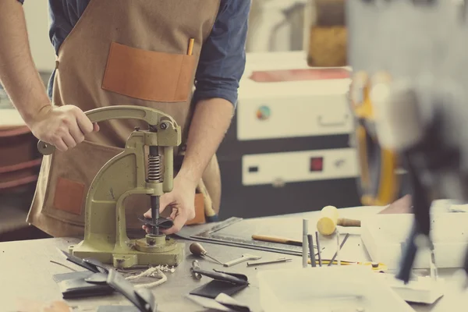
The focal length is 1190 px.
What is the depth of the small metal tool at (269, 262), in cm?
193.7
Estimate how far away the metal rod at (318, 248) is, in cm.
193.0
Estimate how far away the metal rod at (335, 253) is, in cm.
201.7
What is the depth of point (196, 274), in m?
1.886
